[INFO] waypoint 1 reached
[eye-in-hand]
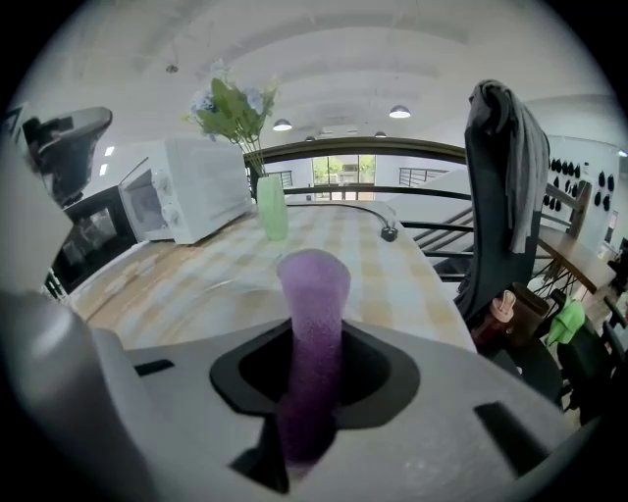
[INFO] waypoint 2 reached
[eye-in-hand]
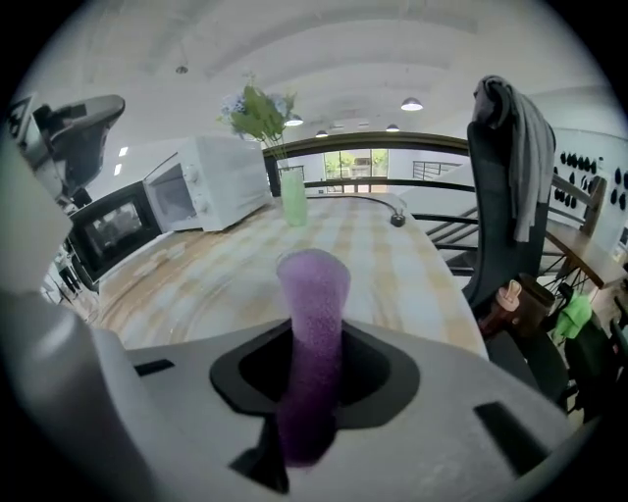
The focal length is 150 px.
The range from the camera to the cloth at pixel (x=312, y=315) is 87 millimetres.
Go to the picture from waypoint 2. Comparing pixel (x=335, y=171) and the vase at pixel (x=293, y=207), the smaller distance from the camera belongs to the vase at pixel (x=293, y=207).
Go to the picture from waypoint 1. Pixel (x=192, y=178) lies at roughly 258 millimetres from the camera.
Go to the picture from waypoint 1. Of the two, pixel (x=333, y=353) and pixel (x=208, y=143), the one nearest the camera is pixel (x=333, y=353).
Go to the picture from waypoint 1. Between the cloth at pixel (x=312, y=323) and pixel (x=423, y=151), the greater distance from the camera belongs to pixel (x=423, y=151).
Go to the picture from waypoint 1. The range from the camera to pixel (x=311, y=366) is 74 millimetres.
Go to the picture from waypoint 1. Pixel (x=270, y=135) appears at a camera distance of 5008 millimetres.
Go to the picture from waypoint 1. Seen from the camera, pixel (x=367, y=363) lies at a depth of 64 millimetres.
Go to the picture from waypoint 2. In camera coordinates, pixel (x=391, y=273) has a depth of 172 millimetres.
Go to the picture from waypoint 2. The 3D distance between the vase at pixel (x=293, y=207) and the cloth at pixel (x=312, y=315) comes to 266 millimetres.
